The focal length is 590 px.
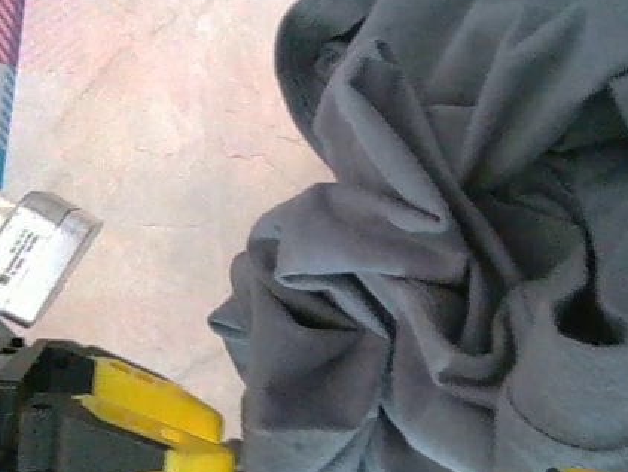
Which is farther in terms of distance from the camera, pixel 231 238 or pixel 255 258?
pixel 231 238

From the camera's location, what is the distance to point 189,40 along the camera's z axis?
399mm

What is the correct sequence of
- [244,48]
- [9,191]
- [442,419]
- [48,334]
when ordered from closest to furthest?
[442,419]
[244,48]
[48,334]
[9,191]

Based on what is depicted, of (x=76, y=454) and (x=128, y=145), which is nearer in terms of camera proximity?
(x=76, y=454)

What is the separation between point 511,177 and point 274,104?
0.588 ft

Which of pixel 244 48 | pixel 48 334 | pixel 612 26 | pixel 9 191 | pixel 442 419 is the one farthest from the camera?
pixel 9 191

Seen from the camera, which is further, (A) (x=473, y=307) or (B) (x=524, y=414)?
(A) (x=473, y=307)

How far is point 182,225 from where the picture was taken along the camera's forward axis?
39.6 centimetres

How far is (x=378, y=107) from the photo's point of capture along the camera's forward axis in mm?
195

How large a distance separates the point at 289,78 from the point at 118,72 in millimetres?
223

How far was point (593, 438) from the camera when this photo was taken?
123 millimetres

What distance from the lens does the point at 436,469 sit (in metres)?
0.224

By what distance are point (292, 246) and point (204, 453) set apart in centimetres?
8.0

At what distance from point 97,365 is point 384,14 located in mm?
188

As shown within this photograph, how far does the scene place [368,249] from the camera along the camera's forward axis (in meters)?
0.195

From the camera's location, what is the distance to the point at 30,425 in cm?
18.4

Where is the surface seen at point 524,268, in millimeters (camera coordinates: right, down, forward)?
(78, 12, 211)

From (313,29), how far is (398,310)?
147 mm

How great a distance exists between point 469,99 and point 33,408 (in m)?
0.178

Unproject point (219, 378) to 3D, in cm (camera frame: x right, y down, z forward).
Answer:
(-5.9, 8.9, 36.4)

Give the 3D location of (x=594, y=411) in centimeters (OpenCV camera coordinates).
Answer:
(6.2, 3.9, 12.3)

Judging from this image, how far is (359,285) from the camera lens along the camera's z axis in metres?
0.225

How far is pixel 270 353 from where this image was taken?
0.222 m
